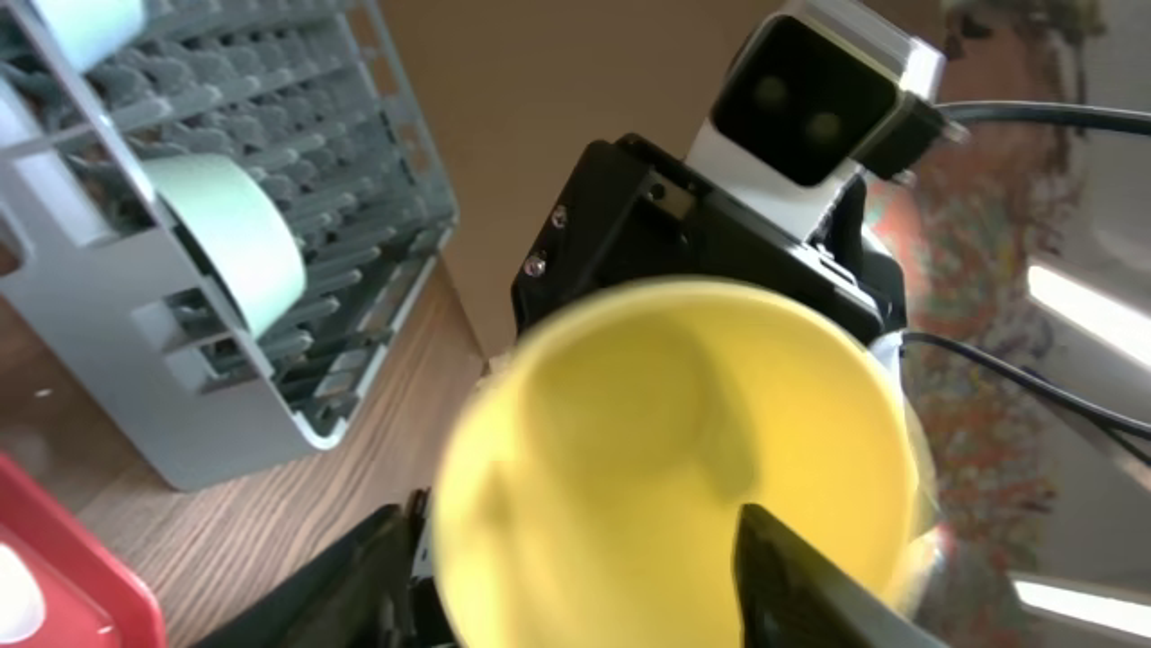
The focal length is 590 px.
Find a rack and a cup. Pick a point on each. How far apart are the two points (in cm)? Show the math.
Rack: at (261, 81), depth: about 53.8 cm
Cup: at (222, 206), depth: about 30.1 cm
Difference across the image: about 19.7 cm
Depth difference = 53.8 - 30.1 = 23.7 cm
Straight-line distance = sqrt(difference across the image^2 + depth difference^2) = sqrt(19.7^2 + 23.7^2) = 30.8 cm
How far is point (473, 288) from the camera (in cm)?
98.6
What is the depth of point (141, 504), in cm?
34.4
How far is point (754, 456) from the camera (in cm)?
13.2
